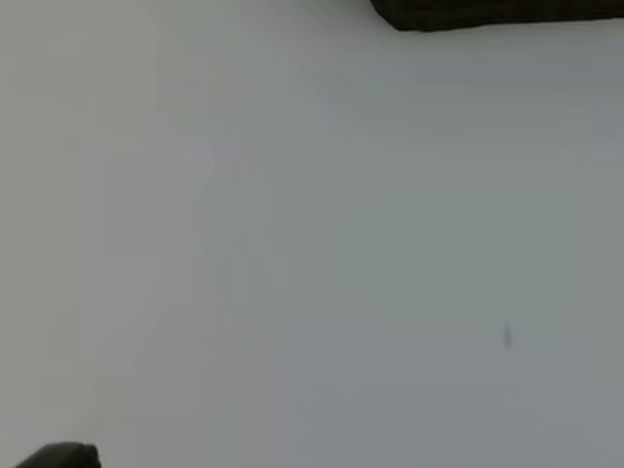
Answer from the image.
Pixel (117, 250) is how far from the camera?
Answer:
17.9in
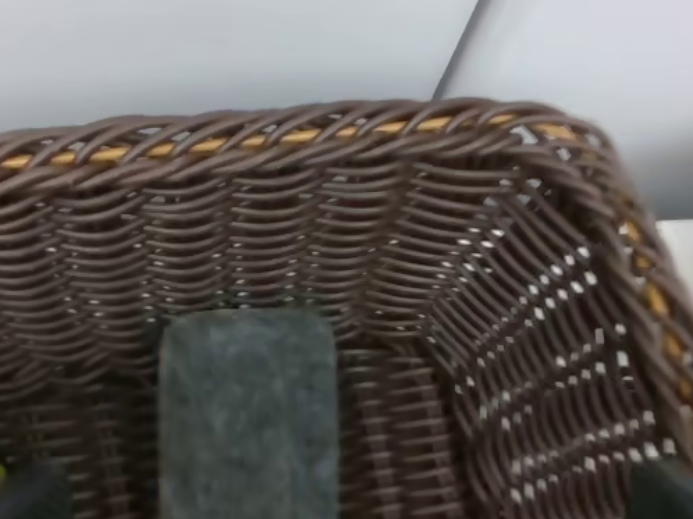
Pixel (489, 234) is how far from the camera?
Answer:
13.8in
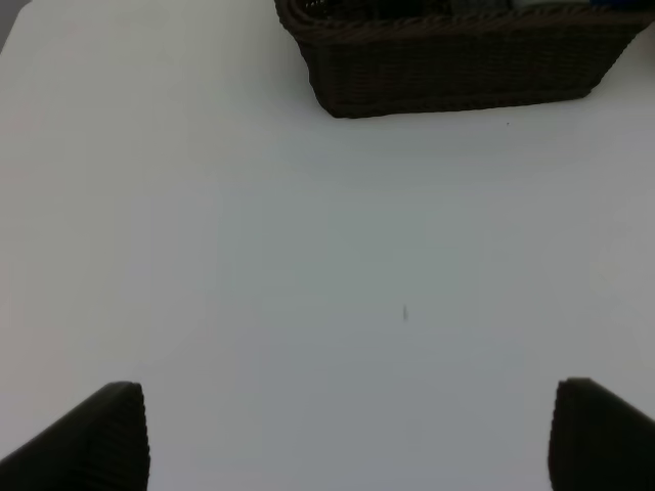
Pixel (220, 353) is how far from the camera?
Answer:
15.9in
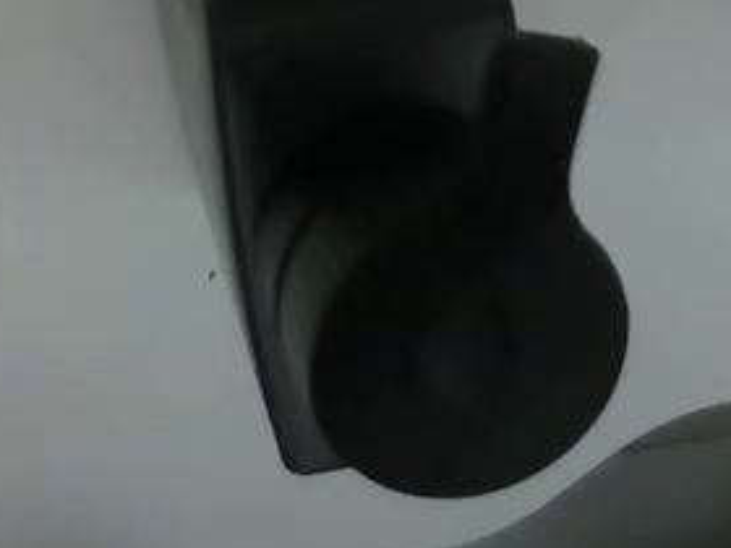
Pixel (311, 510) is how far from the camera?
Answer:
13.2in
